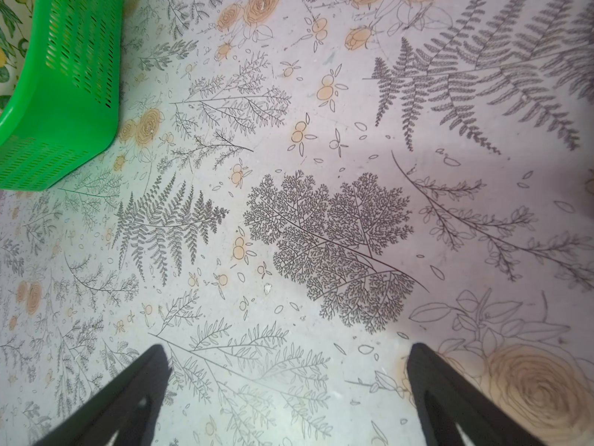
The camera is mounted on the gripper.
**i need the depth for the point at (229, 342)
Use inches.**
7.3 inches from the camera.

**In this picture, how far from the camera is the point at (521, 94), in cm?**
Depth: 13.9 centimeters.

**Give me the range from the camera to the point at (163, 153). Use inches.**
Maybe 10.2 inches.

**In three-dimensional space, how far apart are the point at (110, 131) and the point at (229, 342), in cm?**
Just about 28.0 centimeters.

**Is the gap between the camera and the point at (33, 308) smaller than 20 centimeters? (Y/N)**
N.

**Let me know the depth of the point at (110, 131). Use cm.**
29.4 centimeters or so.

